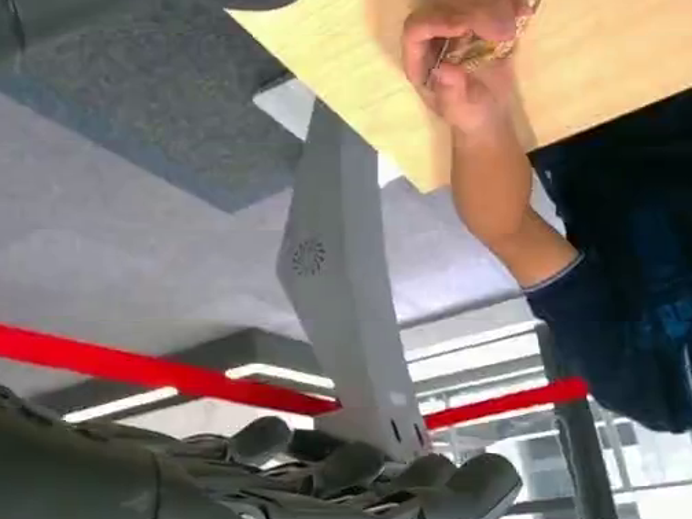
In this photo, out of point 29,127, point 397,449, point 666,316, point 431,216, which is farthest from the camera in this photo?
point 431,216

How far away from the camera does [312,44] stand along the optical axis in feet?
1.48

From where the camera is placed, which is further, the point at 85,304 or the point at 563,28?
the point at 85,304

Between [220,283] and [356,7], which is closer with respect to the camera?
[356,7]

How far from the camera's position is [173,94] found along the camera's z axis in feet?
5.18

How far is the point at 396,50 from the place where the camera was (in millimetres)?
471

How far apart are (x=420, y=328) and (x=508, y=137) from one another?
3105mm

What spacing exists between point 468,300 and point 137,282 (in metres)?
1.78

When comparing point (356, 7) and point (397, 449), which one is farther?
point (397, 449)

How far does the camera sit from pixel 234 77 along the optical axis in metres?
1.54

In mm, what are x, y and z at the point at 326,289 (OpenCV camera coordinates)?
(-45, 67, 1334)

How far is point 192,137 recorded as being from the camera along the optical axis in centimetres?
176.1

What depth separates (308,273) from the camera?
1.37m

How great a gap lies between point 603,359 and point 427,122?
0.35 m

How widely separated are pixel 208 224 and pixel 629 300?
1.83 metres

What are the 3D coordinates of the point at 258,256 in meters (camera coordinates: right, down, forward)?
(-0.378, -0.013, 2.589)

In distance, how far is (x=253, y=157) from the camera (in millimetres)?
1872

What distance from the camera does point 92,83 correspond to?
1.51m

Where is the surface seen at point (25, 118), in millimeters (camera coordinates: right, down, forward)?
(-887, -389, 1657)

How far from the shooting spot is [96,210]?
6.980 feet

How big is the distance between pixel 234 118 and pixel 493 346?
2.47 m

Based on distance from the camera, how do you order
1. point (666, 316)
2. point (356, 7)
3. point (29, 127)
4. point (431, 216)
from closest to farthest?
point (356, 7), point (666, 316), point (29, 127), point (431, 216)

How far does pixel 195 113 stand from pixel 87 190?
1.985 feet
